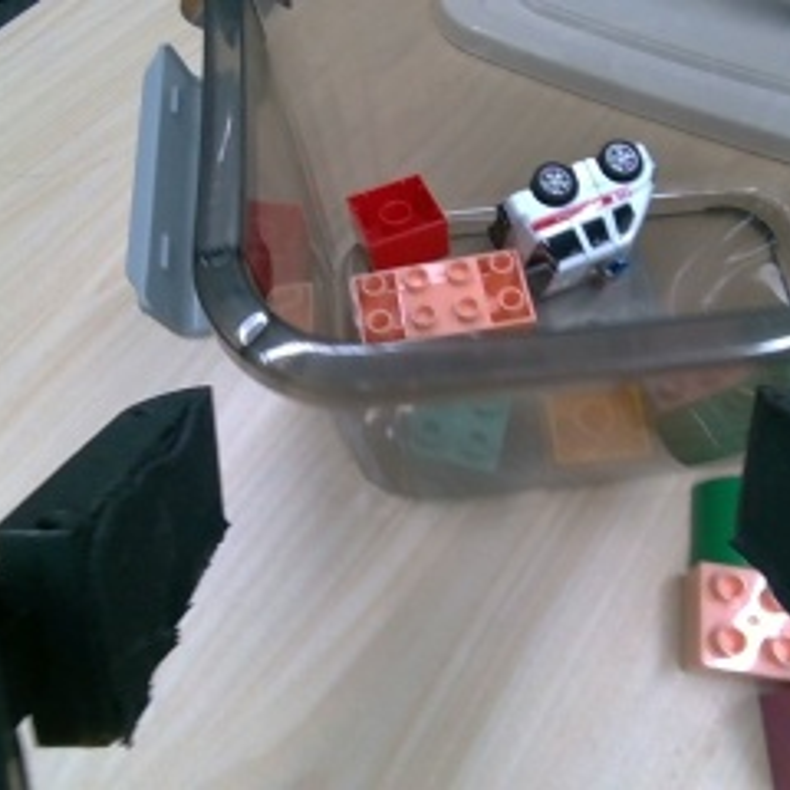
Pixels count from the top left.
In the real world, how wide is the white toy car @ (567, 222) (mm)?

58 mm

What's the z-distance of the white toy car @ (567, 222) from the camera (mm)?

260 mm

